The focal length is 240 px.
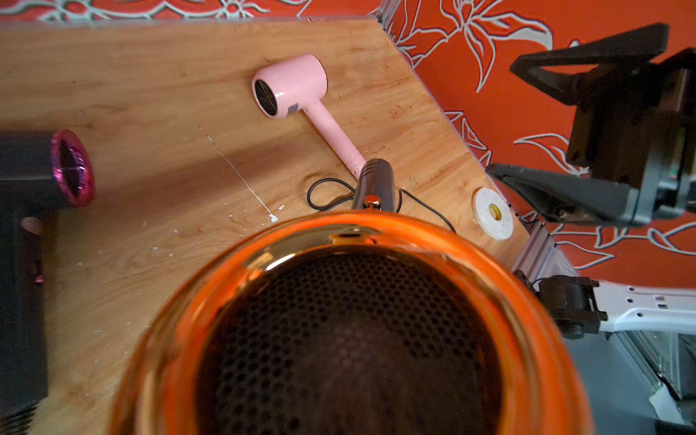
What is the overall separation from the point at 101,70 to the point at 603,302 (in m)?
0.821

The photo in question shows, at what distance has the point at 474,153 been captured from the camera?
73.9 centimetres

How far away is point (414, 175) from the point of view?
0.531 meters

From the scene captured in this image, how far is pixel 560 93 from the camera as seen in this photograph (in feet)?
0.653

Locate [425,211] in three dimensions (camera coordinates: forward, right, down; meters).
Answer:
(0.504, 0.151, 0.003)

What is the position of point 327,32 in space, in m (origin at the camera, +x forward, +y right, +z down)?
(0.587, -0.060, -0.401)

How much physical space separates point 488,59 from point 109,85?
763mm

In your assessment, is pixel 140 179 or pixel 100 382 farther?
pixel 140 179

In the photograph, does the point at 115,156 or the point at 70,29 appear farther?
the point at 70,29

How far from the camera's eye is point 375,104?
0.563 m

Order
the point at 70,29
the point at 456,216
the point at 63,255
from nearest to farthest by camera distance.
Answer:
the point at 63,255 → the point at 70,29 → the point at 456,216

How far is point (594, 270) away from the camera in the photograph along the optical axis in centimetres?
64.5

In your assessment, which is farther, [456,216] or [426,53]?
[426,53]

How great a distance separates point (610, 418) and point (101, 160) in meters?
1.007

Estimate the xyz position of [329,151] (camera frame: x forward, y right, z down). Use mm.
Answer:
(457, -42, -103)

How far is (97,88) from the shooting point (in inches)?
12.89

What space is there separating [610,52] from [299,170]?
0.365 meters

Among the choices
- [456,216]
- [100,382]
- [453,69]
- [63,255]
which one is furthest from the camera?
[453,69]

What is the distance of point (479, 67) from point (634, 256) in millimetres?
568

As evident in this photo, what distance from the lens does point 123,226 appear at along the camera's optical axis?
11.18 inches

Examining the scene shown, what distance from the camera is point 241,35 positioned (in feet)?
1.544

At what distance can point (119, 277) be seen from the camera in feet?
0.874

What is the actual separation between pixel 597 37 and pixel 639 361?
763 millimetres
